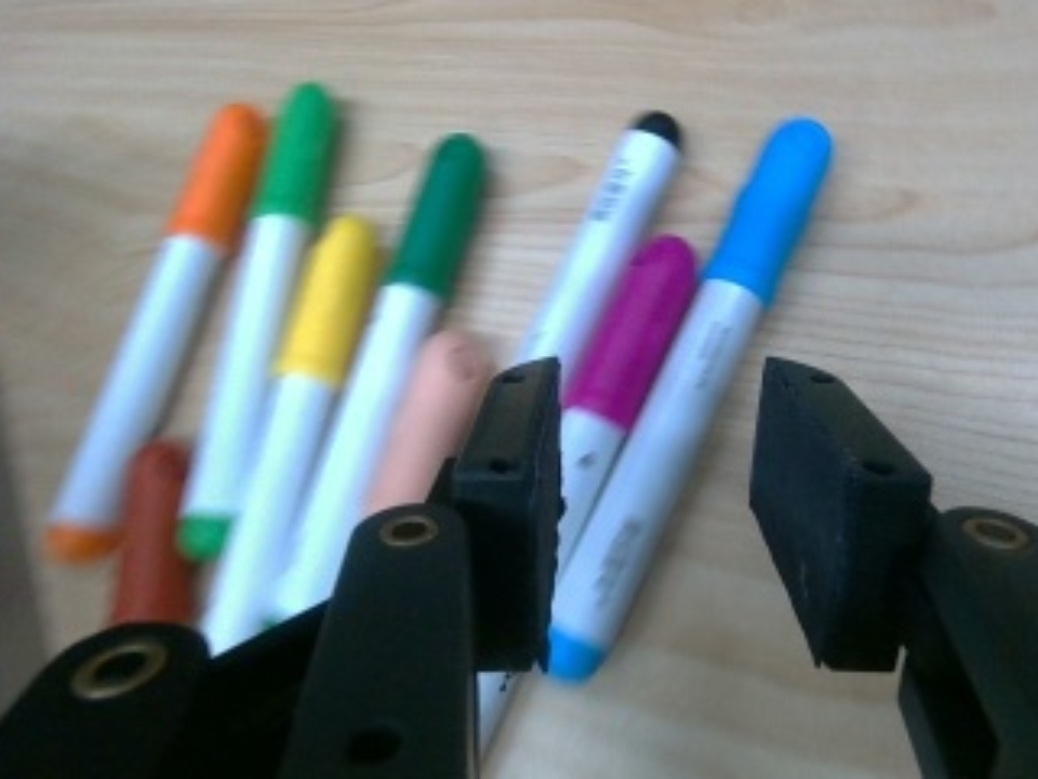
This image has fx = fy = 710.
Prompt: depth of the magenta-capped marker at (x=611, y=381)
Report lengths in cm.
Response: 15.3 cm

Prompt: The length of the light blue marker at (x=770, y=219) is what (cm)?
Response: 13.5 cm

Prompt: What is the depth value of the light blue marker at (x=770, y=219) (cm)?
Response: 15.8 cm

Prompt: Width across the light blue marker at (x=770, y=219), please. Report lengths in cm.
Response: 1.4 cm

